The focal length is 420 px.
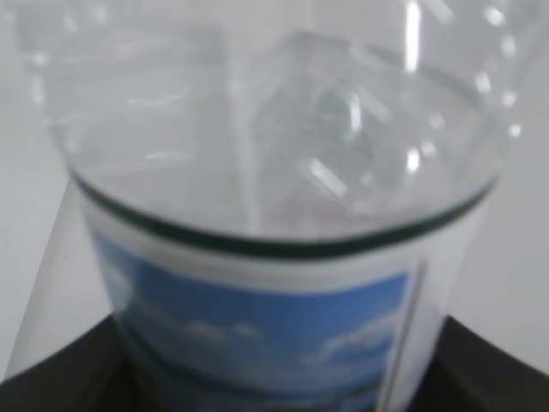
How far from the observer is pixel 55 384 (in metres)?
0.064

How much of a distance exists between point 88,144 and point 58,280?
0.212 m

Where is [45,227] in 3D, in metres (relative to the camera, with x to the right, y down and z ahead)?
(-0.249, 0.040, 0.457)

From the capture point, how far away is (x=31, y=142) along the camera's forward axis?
0.429 m

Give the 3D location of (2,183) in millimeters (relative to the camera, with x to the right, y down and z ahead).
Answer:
(-252, -6, 391)

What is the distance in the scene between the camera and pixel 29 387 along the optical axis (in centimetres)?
6.4

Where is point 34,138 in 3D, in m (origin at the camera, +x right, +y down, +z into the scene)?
(-0.247, -0.052, 0.435)

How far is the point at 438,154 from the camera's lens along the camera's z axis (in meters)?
0.275

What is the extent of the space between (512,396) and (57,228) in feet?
1.608

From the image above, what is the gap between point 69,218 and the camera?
0.471m

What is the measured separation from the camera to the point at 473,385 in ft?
0.210

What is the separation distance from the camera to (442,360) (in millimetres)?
72

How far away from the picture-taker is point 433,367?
0.234 ft

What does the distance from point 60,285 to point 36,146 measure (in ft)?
0.473

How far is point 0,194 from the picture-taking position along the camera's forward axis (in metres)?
0.390
